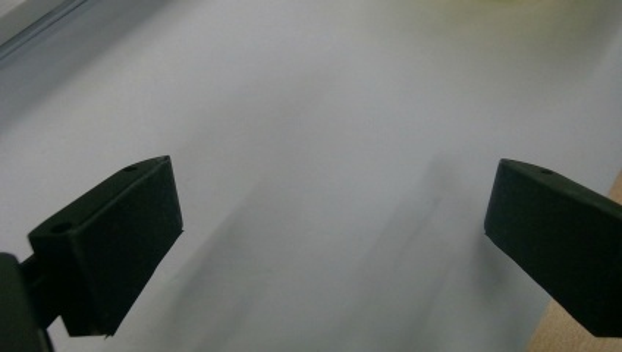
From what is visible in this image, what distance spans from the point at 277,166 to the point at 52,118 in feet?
0.35

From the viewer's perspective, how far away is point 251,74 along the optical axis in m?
0.15

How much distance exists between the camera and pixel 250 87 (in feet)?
0.47

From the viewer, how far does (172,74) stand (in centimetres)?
14.9

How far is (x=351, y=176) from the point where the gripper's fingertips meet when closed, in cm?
1.3

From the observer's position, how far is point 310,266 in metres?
0.11

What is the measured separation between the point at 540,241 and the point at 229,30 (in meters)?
0.15

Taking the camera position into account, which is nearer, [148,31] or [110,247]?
[110,247]

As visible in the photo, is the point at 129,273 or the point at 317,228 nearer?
the point at 129,273

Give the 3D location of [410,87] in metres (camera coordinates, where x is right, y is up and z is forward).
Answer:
(0.043, 0.039, 0.138)

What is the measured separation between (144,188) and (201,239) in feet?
0.15

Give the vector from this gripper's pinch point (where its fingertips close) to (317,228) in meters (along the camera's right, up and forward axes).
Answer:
(-0.008, -0.017, 0.004)

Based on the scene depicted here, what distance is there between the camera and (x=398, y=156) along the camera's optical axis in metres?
0.12

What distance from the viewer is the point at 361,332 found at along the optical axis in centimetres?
10.2

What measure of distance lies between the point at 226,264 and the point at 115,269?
5.0cm

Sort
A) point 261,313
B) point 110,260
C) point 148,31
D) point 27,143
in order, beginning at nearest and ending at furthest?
1. point 110,260
2. point 261,313
3. point 27,143
4. point 148,31

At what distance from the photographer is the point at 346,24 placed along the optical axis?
154mm

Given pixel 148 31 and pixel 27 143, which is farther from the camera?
pixel 148 31

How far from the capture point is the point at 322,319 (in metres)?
0.10

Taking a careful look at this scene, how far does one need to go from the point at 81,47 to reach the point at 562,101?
223 mm

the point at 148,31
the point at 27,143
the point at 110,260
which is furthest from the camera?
the point at 148,31

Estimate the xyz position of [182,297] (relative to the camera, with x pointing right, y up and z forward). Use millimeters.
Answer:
(-44, -42, 109)

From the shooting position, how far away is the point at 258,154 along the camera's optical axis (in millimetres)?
129

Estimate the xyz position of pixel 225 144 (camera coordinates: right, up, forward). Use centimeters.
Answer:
(-3.6, 1.3, 13.2)

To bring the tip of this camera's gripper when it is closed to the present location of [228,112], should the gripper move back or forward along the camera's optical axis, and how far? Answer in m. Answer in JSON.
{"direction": "forward", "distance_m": 0.027}

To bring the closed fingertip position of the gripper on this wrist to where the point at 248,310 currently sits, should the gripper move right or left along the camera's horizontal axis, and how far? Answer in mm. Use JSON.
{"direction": "left", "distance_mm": 31}

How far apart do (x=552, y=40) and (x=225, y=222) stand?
16.3 centimetres
